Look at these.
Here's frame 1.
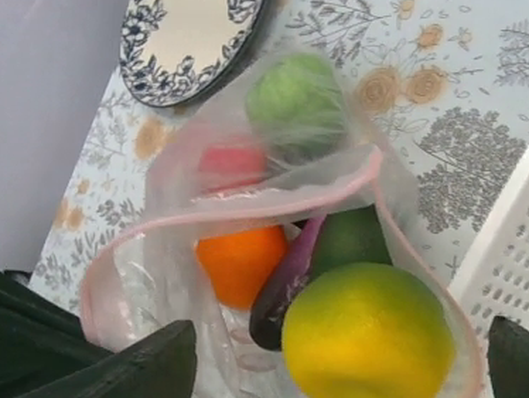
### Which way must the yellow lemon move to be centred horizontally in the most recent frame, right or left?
left

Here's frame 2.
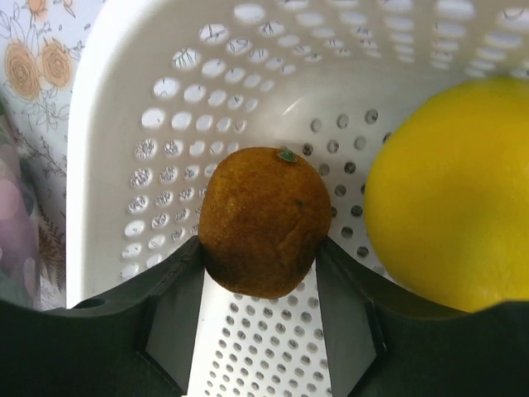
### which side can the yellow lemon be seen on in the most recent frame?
right

